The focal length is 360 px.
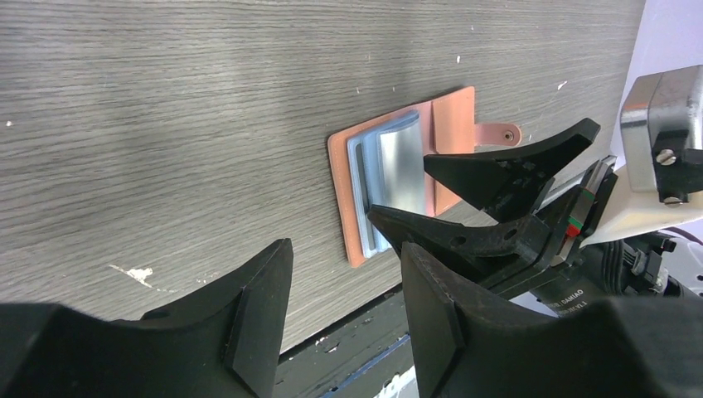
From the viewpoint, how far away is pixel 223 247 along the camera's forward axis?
8.04 inches

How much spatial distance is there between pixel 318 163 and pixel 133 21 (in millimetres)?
121

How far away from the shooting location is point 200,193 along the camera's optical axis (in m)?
0.187

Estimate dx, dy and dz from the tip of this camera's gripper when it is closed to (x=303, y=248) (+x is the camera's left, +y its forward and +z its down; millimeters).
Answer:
(30, 94, 14)

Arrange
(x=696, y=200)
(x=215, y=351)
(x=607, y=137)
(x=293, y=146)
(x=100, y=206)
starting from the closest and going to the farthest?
1. (x=215, y=351)
2. (x=696, y=200)
3. (x=100, y=206)
4. (x=293, y=146)
5. (x=607, y=137)

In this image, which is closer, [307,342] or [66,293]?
[66,293]

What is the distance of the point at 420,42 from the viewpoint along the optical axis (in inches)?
10.41

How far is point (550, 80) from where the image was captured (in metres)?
0.427

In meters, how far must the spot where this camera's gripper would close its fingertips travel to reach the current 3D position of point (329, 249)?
0.113

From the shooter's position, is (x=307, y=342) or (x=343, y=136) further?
(x=307, y=342)

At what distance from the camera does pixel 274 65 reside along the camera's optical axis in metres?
0.196

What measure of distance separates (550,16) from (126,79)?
0.415 meters

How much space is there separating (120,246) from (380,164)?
6.43 inches

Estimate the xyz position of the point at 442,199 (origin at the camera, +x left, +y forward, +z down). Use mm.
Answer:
(-83, 325, -1)

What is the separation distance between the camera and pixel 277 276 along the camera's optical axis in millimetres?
116

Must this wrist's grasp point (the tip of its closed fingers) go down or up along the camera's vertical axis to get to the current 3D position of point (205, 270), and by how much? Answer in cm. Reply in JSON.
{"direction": "down", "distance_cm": 2.1}

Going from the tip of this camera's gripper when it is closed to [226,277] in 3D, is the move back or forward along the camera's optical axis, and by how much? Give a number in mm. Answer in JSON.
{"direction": "back", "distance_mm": 51}

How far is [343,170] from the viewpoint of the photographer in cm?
24.2

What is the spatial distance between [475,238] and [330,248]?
0.359ft

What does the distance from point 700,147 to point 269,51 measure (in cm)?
19.2

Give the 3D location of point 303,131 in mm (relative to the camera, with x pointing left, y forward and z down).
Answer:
(29, 218, -42)

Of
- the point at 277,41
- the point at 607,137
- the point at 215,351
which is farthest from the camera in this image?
the point at 607,137

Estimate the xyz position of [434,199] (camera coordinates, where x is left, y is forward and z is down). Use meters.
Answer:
(-0.074, 0.320, -0.001)

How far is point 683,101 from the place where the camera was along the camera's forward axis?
0.423 ft

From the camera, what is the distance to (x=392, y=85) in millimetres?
257

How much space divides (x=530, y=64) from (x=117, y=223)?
404 mm
